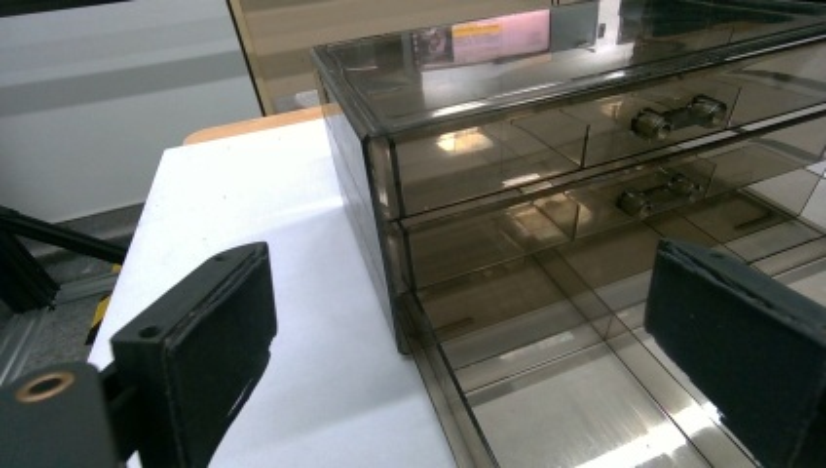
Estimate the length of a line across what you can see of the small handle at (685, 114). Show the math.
Actual span ≈ 3.5 cm
Endpoints: (631, 125), (725, 107)
Span in the image = √((725 − 631)² + (125 − 107)²) = 96 px
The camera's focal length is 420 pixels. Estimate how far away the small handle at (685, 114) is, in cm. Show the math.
Depth = focal length × actual span / span in the image = 420 × 3.5 / 96 = 15.3 cm
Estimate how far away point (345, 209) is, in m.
0.273
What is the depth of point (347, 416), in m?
0.166
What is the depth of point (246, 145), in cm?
37.7
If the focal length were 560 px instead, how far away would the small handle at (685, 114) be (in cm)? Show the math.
Depth = focal length × actual span / span in the image = 560 × 3.5 / 96 = 20.4 cm
